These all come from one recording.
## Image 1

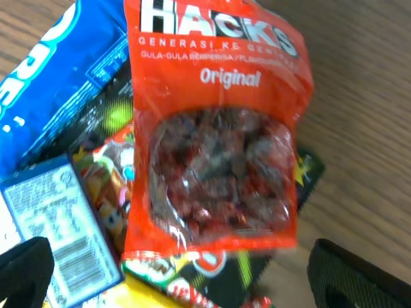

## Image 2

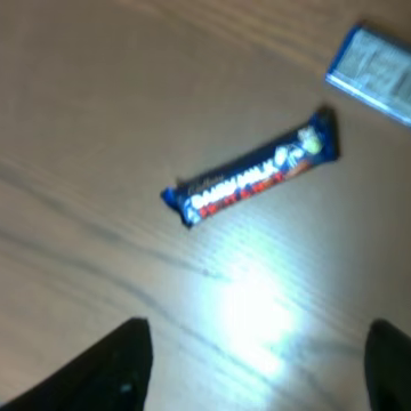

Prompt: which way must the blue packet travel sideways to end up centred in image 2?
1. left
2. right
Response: 1

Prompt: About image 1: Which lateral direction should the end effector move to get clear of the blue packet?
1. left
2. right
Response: 2

